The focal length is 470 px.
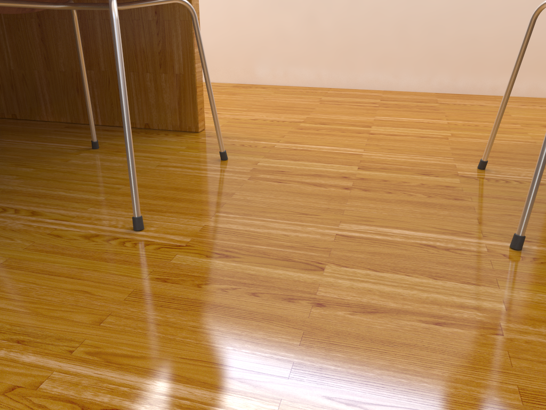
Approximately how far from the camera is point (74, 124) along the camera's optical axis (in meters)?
1.50

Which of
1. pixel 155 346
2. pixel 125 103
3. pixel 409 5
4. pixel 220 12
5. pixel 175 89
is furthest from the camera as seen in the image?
pixel 220 12

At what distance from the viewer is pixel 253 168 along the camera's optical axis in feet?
3.61

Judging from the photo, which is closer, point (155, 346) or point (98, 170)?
point (155, 346)

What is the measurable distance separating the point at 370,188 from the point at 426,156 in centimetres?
30

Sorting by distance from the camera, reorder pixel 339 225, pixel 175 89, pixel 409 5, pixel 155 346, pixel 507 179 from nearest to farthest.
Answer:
pixel 155 346
pixel 339 225
pixel 507 179
pixel 175 89
pixel 409 5

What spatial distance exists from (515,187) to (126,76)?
1084 millimetres

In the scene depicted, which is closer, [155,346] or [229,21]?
[155,346]

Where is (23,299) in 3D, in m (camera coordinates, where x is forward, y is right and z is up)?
(0.61, -0.32, -0.12)

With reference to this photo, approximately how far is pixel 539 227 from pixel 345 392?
54cm

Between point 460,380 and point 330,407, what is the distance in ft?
0.46

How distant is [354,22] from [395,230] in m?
1.52

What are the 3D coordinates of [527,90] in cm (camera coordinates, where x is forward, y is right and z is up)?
(199, 107, 48)

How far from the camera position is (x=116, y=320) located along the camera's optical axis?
1.86ft

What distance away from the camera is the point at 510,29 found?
1921 mm

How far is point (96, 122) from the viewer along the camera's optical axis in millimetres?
1485

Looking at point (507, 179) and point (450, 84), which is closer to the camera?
point (507, 179)

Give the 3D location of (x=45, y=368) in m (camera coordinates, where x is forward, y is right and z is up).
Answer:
(0.49, -0.24, -0.17)

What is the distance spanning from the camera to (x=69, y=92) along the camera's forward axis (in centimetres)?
147

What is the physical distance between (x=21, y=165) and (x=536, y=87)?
76.4 inches

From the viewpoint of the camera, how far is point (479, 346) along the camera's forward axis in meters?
0.53

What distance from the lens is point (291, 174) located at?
106 cm

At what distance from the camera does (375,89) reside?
2.15 meters
